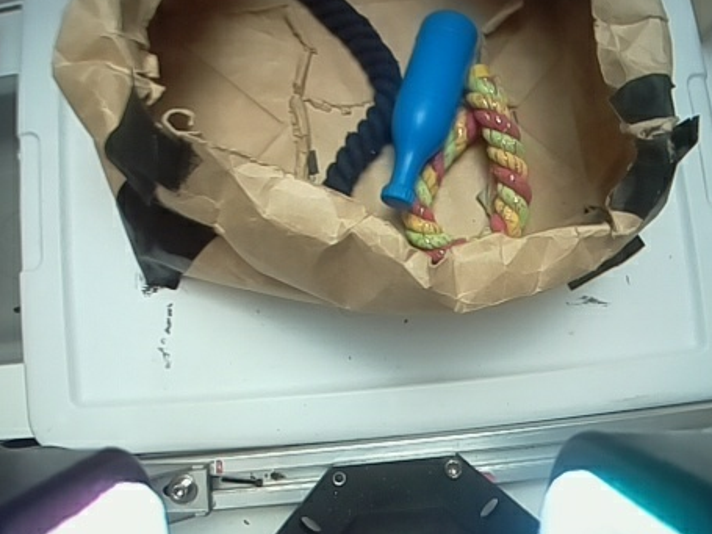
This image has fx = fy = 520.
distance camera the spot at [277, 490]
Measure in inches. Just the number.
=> 10.7
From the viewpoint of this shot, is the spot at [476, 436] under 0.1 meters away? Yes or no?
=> No
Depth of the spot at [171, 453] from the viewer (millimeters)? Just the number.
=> 276
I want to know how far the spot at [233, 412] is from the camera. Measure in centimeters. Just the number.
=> 27.9
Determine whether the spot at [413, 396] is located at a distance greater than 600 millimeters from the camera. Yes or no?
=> No
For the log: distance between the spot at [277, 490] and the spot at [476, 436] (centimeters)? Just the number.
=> 11.3
